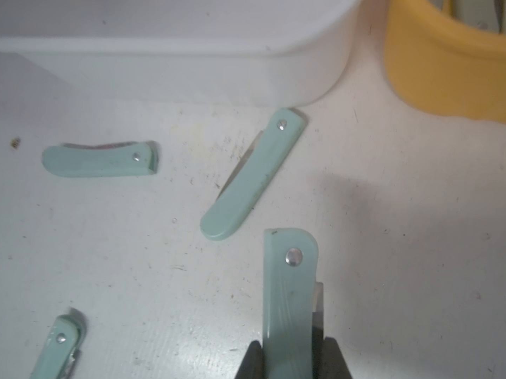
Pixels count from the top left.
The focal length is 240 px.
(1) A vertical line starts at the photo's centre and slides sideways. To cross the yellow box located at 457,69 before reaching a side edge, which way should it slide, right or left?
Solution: right
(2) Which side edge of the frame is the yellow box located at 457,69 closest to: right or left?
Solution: right
